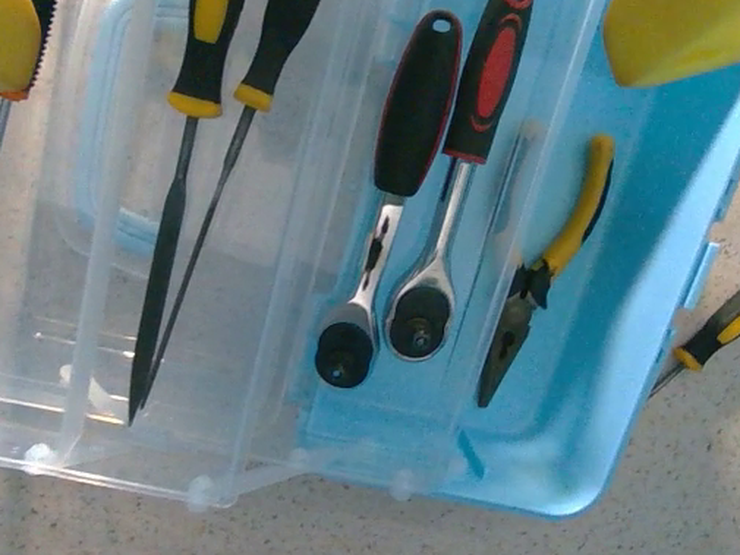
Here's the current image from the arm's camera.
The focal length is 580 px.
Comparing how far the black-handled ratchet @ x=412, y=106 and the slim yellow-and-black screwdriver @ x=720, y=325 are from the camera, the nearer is the black-handled ratchet.
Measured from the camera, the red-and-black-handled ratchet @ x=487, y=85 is 21.2 centimetres away.
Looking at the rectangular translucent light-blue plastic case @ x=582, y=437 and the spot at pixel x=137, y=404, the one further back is the rectangular translucent light-blue plastic case @ x=582, y=437.
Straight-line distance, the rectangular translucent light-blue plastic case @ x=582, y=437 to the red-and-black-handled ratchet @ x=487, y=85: 19.2 centimetres.
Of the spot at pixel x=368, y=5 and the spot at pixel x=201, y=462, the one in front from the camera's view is the spot at pixel x=201, y=462.
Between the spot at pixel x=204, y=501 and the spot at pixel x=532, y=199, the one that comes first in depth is the spot at pixel x=204, y=501.
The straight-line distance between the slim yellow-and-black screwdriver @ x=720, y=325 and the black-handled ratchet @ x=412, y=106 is 24.7 centimetres.
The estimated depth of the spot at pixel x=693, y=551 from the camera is 39.7 centimetres.
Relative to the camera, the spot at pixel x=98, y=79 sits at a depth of 27.5 centimetres.
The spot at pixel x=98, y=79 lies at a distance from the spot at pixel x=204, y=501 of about 20.8 centimetres.
